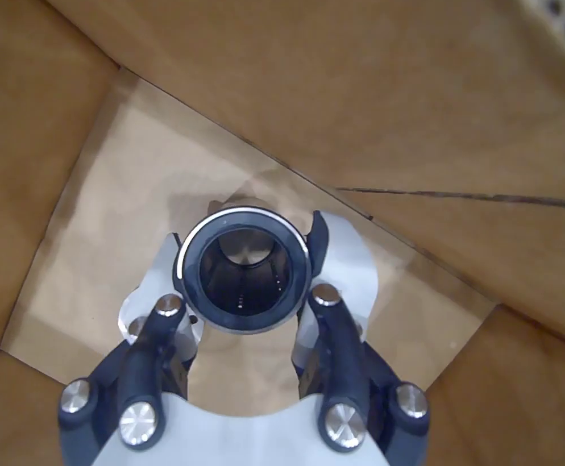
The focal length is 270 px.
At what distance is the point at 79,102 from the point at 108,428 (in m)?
0.144

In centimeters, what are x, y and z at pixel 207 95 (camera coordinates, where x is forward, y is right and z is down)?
(10.4, -3.0, -5.5)

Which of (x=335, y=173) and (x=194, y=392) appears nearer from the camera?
(x=335, y=173)

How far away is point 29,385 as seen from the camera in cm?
15.9

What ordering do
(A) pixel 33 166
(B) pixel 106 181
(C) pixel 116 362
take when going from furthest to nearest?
(B) pixel 106 181, (A) pixel 33 166, (C) pixel 116 362

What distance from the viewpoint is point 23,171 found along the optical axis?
112 millimetres

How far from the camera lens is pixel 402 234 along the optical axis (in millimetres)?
174

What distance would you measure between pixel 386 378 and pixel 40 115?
16.8cm

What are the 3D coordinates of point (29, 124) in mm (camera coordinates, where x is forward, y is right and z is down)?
(102, -110, -47)

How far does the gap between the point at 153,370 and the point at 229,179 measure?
0.115 meters

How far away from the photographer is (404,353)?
19.4 centimetres

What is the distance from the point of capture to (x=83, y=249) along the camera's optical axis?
6.19 inches

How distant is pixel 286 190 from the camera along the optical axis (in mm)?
163

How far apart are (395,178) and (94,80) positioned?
149 millimetres

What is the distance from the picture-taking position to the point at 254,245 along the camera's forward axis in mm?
163

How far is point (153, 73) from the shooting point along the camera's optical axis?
0.115 m

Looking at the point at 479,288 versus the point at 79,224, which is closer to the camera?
the point at 79,224
